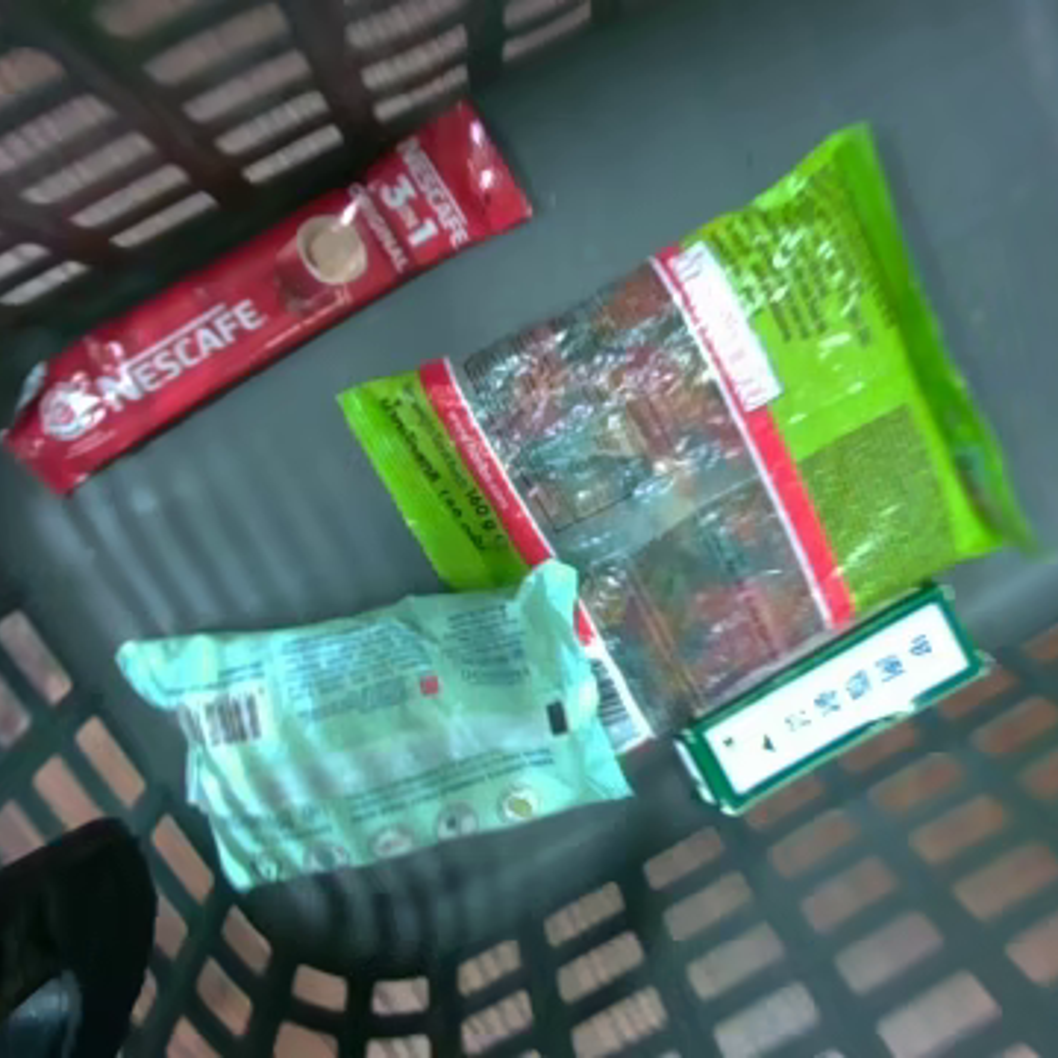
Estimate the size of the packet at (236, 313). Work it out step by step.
Real size ≈ 15.5 cm
Edges: (11, 448), (501, 156)
Size in the image = √((501 - 11)² + (448 - 156)²) = 570 px
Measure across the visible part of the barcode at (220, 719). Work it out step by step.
Real size ≈ 2.1 cm
Edges: (187, 725), (263, 712)
Size in the image = √((263 - 187)² + (725 - 712)²) = 77 px
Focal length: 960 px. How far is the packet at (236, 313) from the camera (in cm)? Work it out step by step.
Depth = focal length × real size / size in the image = 960 × 15.5 / 570 = 26.1 cm
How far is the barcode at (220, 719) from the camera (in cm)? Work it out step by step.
Depth = focal length × real size / size in the image = 960 × 2.1 / 77 = 26.2 cm
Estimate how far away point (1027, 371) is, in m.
0.32
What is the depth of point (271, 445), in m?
0.28
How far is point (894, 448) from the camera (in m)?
0.28
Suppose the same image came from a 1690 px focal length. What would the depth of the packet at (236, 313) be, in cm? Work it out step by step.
Depth = focal length × real size / size in the image = 1690 × 15.5 / 570 = 46.0 cm
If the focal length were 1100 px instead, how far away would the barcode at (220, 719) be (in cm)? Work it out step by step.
Depth = focal length × real size / size in the image = 1100 × 2.1 / 77 = 30.0 cm
